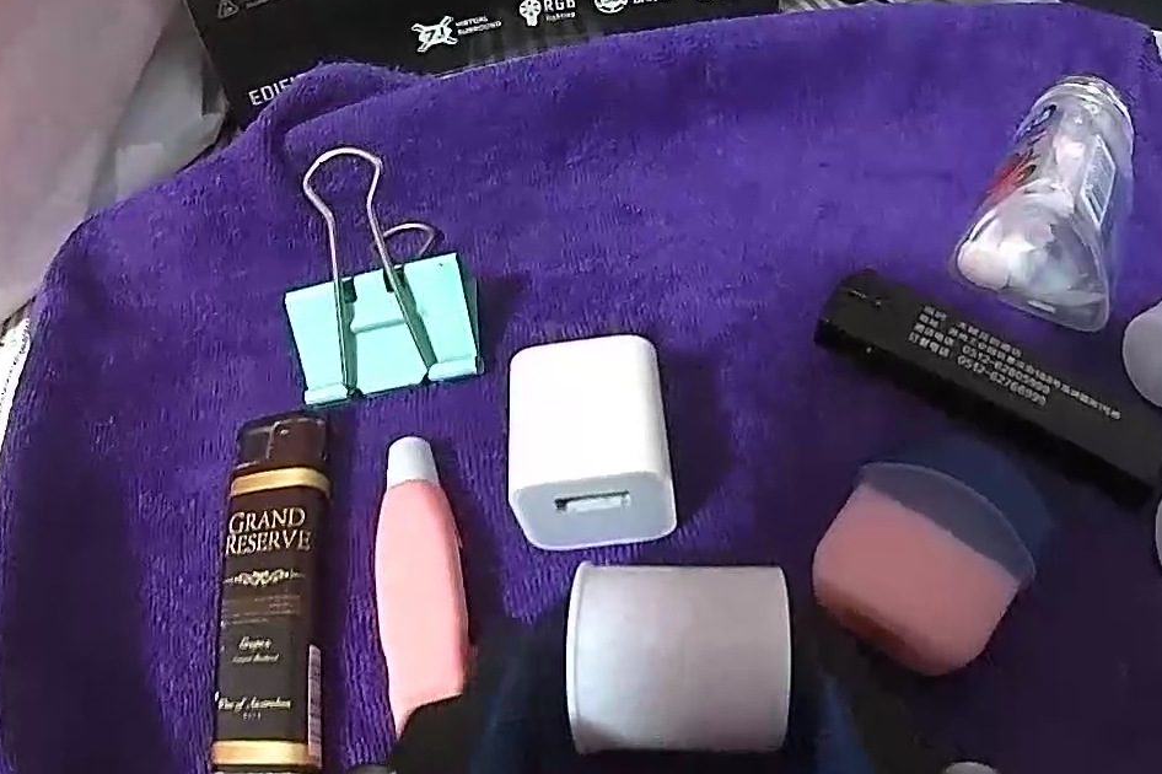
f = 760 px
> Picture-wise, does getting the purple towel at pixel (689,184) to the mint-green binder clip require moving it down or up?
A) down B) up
A
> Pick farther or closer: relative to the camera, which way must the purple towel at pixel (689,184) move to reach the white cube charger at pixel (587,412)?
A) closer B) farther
A
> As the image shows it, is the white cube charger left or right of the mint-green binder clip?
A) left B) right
B
